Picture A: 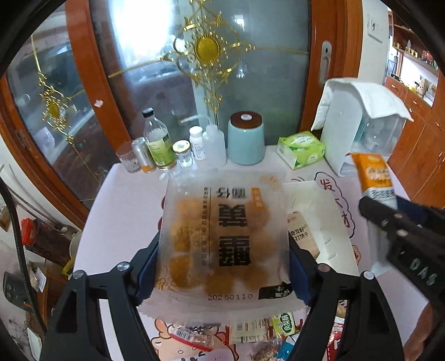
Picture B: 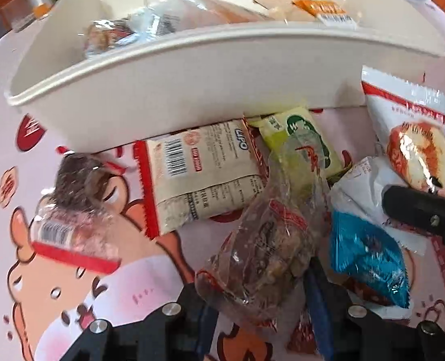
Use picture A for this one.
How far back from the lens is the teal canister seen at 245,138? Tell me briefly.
The teal canister seen at 245,138 lies at roughly 43.7 centimeters from the camera.
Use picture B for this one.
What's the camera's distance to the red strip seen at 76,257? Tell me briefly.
The distance between the lens and the red strip seen at 76,257 is 14.9 centimeters.
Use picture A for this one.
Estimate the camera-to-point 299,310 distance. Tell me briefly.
From where the picture was taken, point 299,310 is about 24.8 centimeters away.
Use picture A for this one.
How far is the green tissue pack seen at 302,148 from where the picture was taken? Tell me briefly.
The green tissue pack seen at 302,148 sits 44.8 centimeters from the camera.
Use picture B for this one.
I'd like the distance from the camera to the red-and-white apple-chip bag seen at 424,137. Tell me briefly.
The range from the camera to the red-and-white apple-chip bag seen at 424,137 is 10.1 centimeters.
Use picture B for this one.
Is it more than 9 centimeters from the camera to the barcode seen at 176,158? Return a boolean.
true
